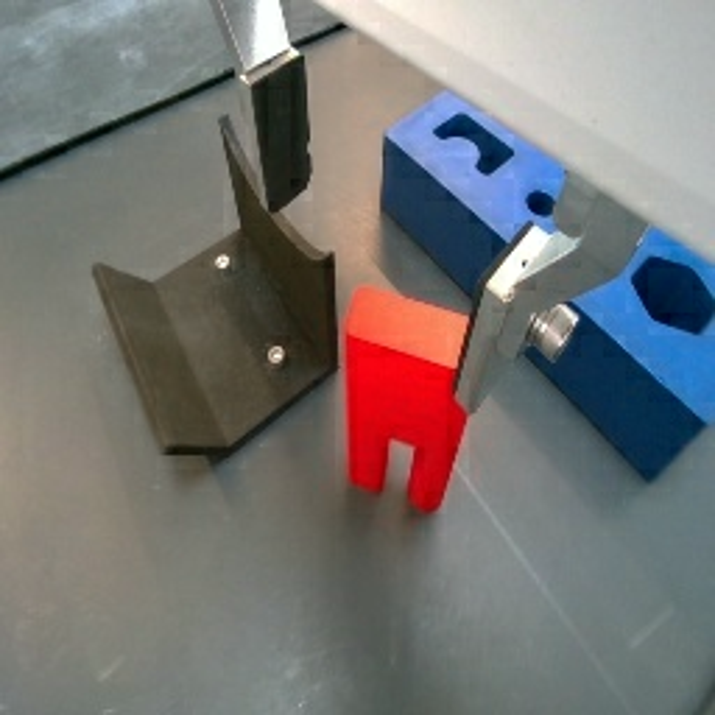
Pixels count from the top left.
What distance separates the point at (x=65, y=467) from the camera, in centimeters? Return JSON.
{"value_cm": 25.0}

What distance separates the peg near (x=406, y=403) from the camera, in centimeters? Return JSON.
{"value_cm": 17.8}

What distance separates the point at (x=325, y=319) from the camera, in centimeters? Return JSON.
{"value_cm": 24.6}

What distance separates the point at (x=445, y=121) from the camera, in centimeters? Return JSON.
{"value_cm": 31.0}

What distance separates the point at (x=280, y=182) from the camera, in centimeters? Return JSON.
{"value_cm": 15.5}

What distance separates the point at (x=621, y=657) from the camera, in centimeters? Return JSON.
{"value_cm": 20.2}

